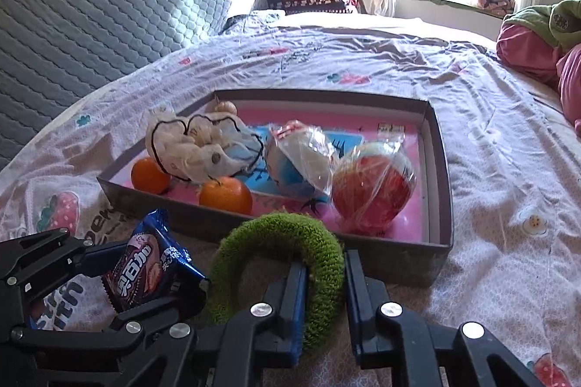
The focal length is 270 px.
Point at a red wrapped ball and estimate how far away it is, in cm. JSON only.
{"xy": [374, 185], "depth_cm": 13.7}
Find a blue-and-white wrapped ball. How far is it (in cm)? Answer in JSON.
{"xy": [300, 164], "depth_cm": 17.1}
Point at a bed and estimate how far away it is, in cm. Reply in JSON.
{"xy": [526, 154], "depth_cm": 27.0}
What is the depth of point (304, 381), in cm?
10.7
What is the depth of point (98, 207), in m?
0.192
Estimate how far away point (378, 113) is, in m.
0.311
